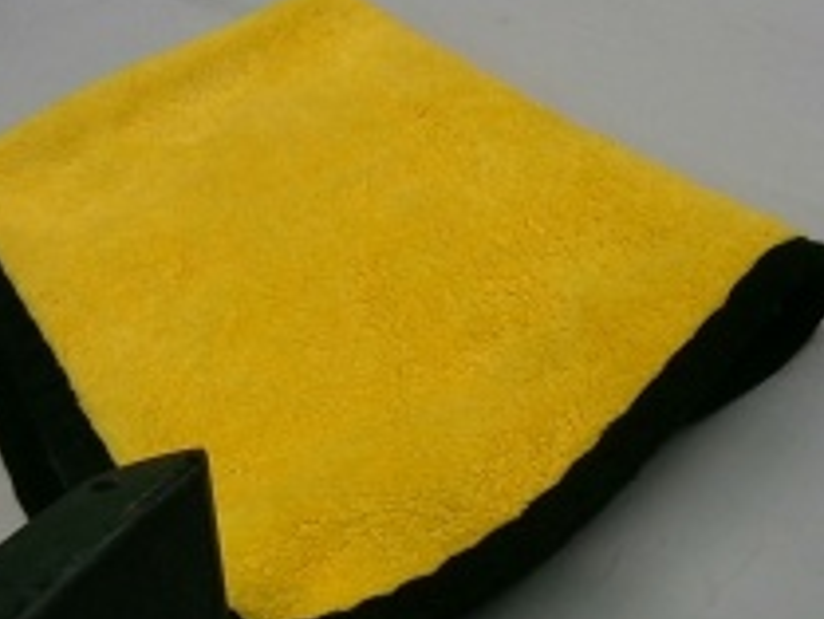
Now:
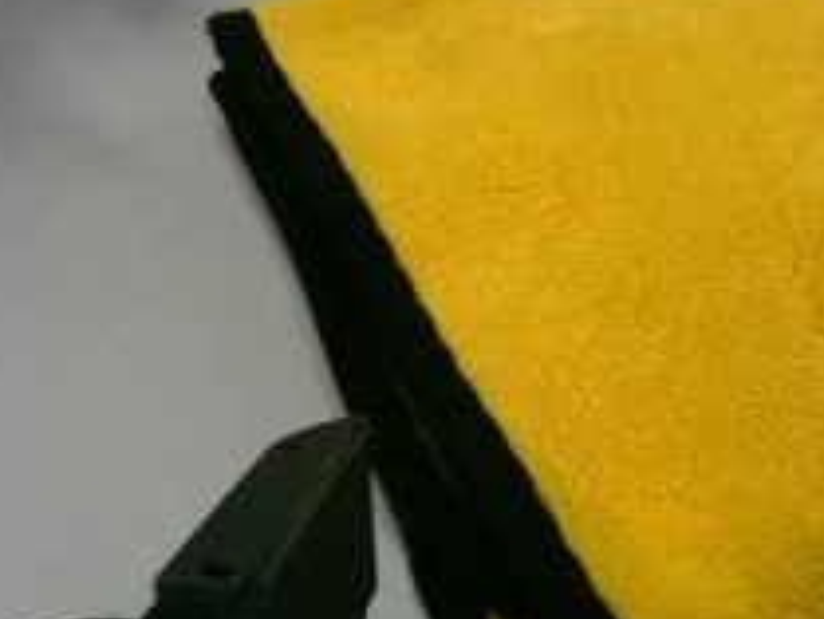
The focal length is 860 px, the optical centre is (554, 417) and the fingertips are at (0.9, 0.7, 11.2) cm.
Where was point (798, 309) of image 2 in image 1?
[354, 312]
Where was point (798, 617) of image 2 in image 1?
[306, 528]
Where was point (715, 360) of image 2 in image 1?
[287, 362]
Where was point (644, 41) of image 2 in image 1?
[263, 136]
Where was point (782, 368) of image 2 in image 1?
[337, 358]
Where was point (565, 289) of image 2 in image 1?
[178, 333]
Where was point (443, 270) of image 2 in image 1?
[81, 337]
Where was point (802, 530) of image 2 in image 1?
[327, 468]
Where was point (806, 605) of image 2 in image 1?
[312, 518]
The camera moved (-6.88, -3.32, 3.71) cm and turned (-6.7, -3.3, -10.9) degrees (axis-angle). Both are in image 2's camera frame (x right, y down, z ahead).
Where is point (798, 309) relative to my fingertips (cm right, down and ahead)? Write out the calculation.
Match in image 1: (354, 312)
Lens distortion: small
Corrected for the turn = (354, 312) rotated by (6.7, 3.3, 10.9) degrees = (434, 178)
Shift in x = 434 - 798 = -364 px
Pixels from centre = 434 - 554 = -120 px
Depth = (focal length * move right - pixels from centre * move ahead) / shift = (860 * (-6.88) - (-120) * 3.71) / (-364) = (-5916.8 - (-445.2)) / (-364) = -5471.6 / (-364) = 15.0 cm
Right of the camera = (x - centre x) * depth / focal length = (798 - 554) * 15.0 / 860 = 4.3 cm
Down from the camera = (y - centre y) * depth / focal length = (309 - 417) * 15.0 / 860 = -1.9 cm
From the fingertips = (right, down, depth) - fingertips = (4.3, -1.9, 15.0) - (0.9, 0.7, 11.2) = (3.4, -2.6, 3.8) cm
Would closing now pinch that exact spot? no
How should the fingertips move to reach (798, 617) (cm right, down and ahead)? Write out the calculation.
Match in image 1: (306, 528)
Lens distortion: small
Corrected for the turn = (306, 528) rotated by (6.7, 3.3, 10.9) degrees = (353, 383)
Shift in x = 353 - 798 = -445 px
Pixels from centre = 353 - 554 = -201 px
Depth = (focal length * move right - pixels from centre * move ahead) / shift = (860 * (-6.88) - (-201) * 3.71) / (-445) = (-5916.8 - (-745.71)) / (-445) = -5171.09 / (-445) = 11.6 cm
Right of the camera = (x - centre x) * depth / focal length = (798 - 554) * 11.6 / 860 = 3.3 cm
Down from the camera = (y - centre y) * depth / focal length = (617 - 417) * 11.6 / 860 = 2.7 cm
From the fingertips = (right, down, depth) - fingertips = (3.3, 2.7, 11.6) - (0.9, 0.7, 11.2) = (2.4, 2.0, 0.4) cm
Would closing now pinch that exact spot? no
